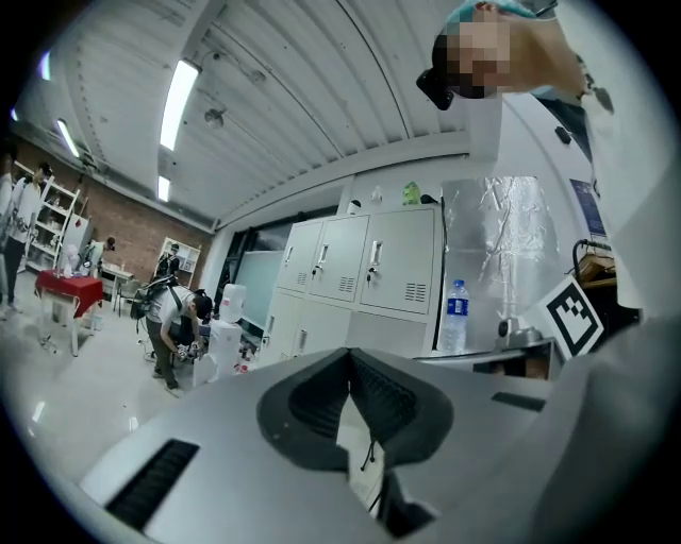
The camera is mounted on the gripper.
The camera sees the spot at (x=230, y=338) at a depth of 154.4 cm.
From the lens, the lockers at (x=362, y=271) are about 67.0 cm away.
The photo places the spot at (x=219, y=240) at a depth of 353.4 cm.
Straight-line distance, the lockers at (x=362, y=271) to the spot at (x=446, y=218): 39.6 cm.
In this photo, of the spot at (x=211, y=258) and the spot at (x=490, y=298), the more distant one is the spot at (x=211, y=258).
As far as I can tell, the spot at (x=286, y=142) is 142.0 cm from the camera.
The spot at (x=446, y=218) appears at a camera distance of 53.3 cm.
